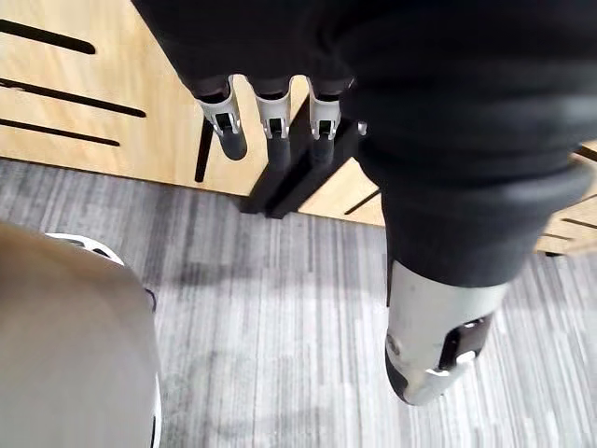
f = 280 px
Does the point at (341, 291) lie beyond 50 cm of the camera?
yes

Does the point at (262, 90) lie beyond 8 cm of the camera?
yes

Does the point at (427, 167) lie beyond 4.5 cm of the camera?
yes

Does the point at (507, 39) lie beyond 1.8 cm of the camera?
yes

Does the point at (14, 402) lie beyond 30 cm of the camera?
no

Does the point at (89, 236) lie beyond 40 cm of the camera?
yes

